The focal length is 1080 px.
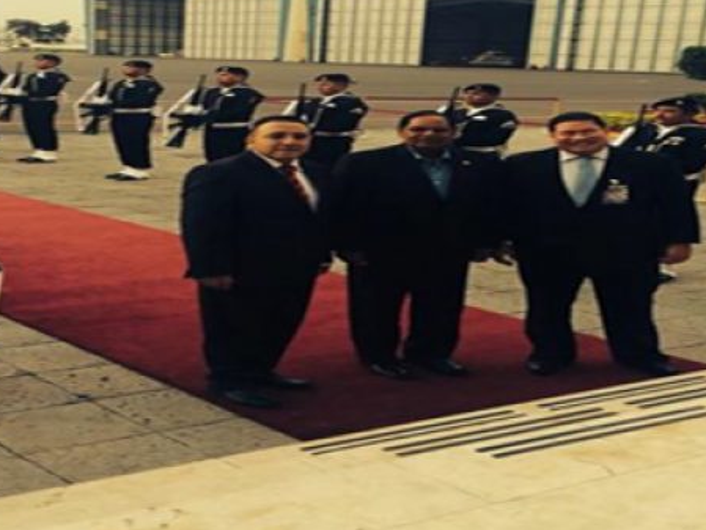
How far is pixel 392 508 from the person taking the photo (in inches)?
136

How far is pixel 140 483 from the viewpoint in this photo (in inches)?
155

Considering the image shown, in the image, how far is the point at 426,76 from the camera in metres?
62.6

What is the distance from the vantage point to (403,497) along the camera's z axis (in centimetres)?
359

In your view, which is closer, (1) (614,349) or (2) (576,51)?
(1) (614,349)

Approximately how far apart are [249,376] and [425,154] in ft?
5.35

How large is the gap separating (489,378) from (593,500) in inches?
119

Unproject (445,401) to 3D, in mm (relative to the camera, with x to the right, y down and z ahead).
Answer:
(518, 763, 6010)

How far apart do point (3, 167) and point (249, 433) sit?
1171 cm

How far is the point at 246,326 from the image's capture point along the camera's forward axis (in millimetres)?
5832

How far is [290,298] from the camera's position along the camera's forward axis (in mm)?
5855

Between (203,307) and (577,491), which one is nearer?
(577,491)

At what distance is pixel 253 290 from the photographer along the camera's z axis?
573 cm

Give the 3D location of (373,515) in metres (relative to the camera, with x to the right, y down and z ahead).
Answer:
(0.06, 0.79, 3.39)

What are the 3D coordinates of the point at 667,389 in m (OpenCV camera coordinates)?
(1.65, 0.65, 5.63)

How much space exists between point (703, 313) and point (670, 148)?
1.61 m

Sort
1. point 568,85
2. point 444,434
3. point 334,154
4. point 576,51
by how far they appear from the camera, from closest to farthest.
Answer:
point 444,434
point 334,154
point 568,85
point 576,51

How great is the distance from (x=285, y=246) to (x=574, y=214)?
1.78m

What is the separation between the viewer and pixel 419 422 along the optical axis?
17.5 ft

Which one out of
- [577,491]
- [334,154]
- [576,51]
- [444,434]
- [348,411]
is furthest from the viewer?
[576,51]

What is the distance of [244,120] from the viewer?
13.9m

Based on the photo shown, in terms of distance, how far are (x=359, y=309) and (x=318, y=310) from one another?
162 cm
